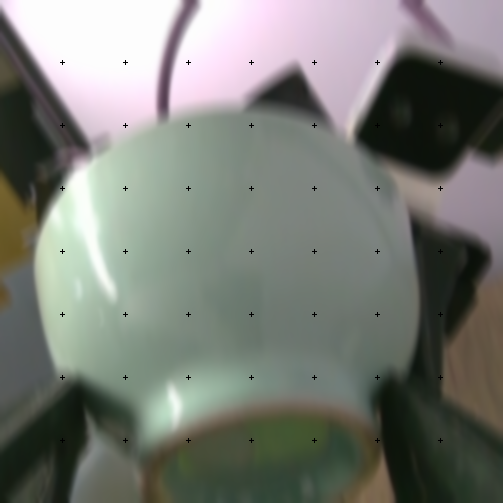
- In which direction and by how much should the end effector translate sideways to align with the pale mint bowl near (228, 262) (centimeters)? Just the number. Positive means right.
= -0.1
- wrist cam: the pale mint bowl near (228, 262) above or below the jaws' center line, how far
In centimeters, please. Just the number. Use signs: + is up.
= 3.4
